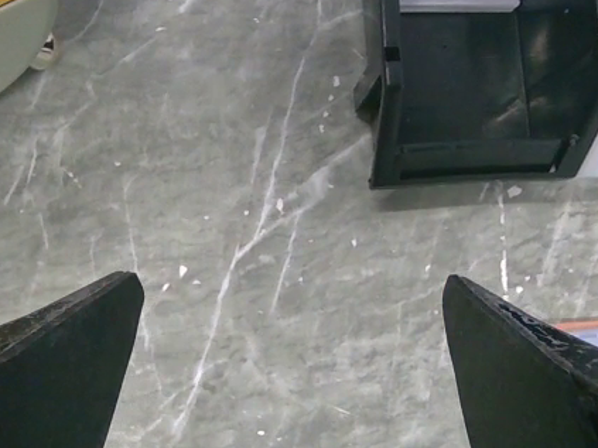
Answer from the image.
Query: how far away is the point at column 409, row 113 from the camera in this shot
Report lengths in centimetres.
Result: approximately 33.5 cm
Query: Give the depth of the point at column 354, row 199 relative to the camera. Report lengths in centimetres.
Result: approximately 33.0 cm
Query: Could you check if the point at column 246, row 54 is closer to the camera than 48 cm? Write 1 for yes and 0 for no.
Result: 1
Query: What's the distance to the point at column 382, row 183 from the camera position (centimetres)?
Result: approximately 30.5 cm
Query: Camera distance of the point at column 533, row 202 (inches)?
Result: approximately 13.3 in
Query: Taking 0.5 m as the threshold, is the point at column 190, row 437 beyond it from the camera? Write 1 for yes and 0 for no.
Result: 0
